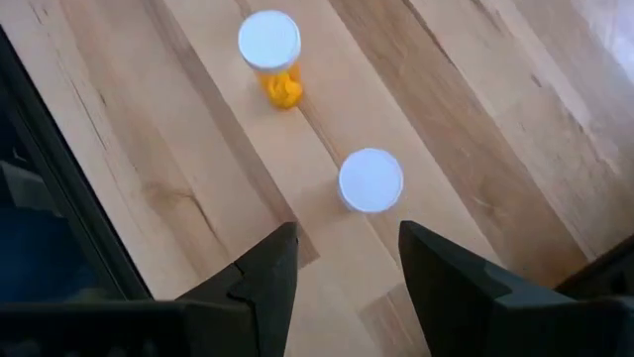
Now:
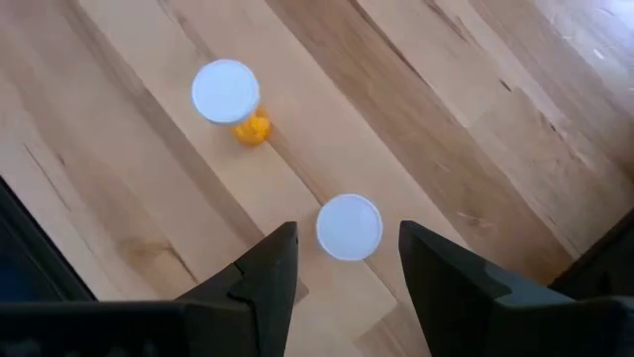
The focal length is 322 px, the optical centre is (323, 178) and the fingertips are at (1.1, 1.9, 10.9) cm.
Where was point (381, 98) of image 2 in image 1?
[412, 79]
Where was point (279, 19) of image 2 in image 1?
out of view
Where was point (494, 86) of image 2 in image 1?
[525, 81]
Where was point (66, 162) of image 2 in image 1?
[107, 102]
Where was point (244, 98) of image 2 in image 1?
[285, 48]
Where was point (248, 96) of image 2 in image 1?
[289, 47]
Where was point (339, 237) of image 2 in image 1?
[361, 186]
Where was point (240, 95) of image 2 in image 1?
[282, 44]
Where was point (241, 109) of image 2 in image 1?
[281, 58]
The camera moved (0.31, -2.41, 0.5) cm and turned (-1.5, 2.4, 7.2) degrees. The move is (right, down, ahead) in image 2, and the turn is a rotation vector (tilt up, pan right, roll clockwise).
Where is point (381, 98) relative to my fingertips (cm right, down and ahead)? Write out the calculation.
In image 1: (412, 79)
Lens distortion: small
Corrected for the turn = (412, 79) rotated by (1.5, -2.4, -7.2) degrees = (385, 61)
Shift in y = 61 − 98 = -37 px
Pixels from centre = 61 − 178 = -117 px
Depth = (focal length × move down − pixels from centre × move ahead) ÷ shift = (322 × (-2.41) − (-117) × 0.5) ÷ (-37) = (-776.02 − (-58.5)) ÷ (-37) = -717.52 ÷ (-37) = 19.4 cm
Right of the camera = (x − centre x) × depth ÷ focal length = (381 − 323) × 19.4 ÷ 322 = 3.5 cm
Down from the camera = (y − centre y) × depth ÷ focal length = (98 − 178) × 19.4 ÷ 322 = -4.8 cm
From the fingertips = (right, down, depth) − fingertips = (3.5, -4.8, 19.4) − (1.1, 1.9, 10.9) = (2.4, -6.7, 8.5) cm
Would the fingertips close on that exact spot? no
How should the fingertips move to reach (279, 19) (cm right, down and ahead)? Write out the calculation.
In image 1: out of view, so can't triangulate
Depth by eye ≈ 19.5 cm
Right of the camera = (x − centre x) × depth ÷ focal length = (279 − 323) × 19.5 ÷ 322 = -2.7 cm
Down from the camera = (y − centre y) × depth ÷ focal length = (19 − 178) × 19.5 ÷ 322 = -9.6 cm
From the fingertips = (right, down, depth) − fingertips = (-2.7, -9.6, 19.5) − (1.1, 1.9, 10.9) = (-3.8, -11.5, 8.6) cm
Would the fingertips close on that exact spot? no
